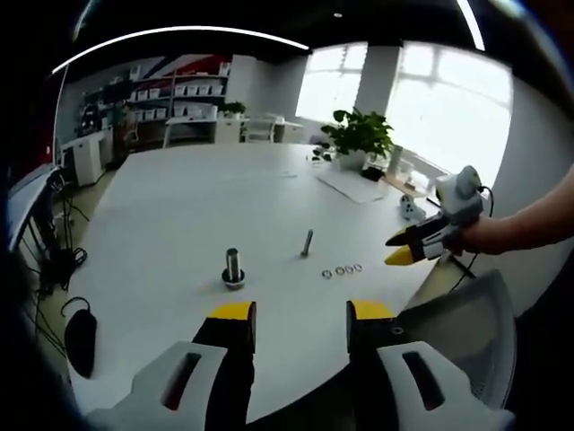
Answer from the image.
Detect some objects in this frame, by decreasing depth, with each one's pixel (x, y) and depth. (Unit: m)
- white storage bin: [216, 90], 3.715 m
- white storage bin: [178, 110], 3.460 m
- white storage bin: [191, 90], 3.360 m
- white storage bin: [160, 113], 3.210 m
- white storage bin: [179, 90], 3.188 m
- white chair: [256, 129], 2.840 m
- green potted plant: [235, 109], 2.765 m
- green potted plant: [357, 136], 0.910 m

